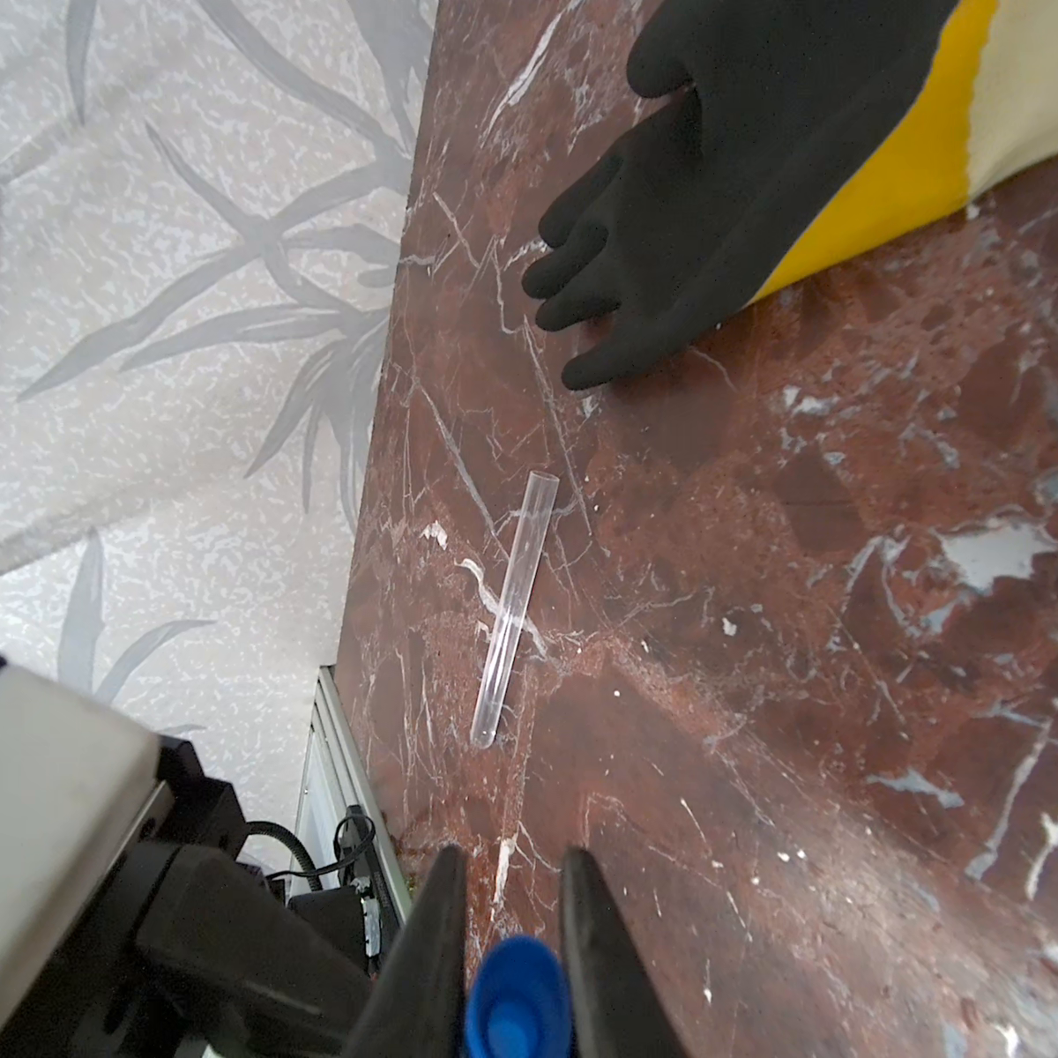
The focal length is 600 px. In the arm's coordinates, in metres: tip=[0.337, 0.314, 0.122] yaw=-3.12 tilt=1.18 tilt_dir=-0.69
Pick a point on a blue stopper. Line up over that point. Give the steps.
Blue stopper: at (520, 994)
Where the gripper would land: (513, 871)
Offset right in the image ≈ 0.012 m
Offset up in the image ≈ -0.010 m
Image right, in the arm's axes = (cos(yaw), sin(yaw)) = (cos(-3.12), sin(-3.12)) = (-1.000, -0.022)
Image up, in the arm's axes = (-sin(yaw), cos(yaw)) = (0.022, -1.000)
Move = offset right × image right + offset up × image up = 0.012 × (-1.000, -0.022) + (-0.010) × (0.022, -1.000) = (-0.012, 0.010) m
Target = tip + move = (0.337, 0.314) + (-0.012, 0.010) = (0.325, 0.324) m
Length of the move = √((-0.012)² + 0.010²) = 0.016 m
Lined up before the move (within 0.02 m)? 0.016 < 0.02, so yes
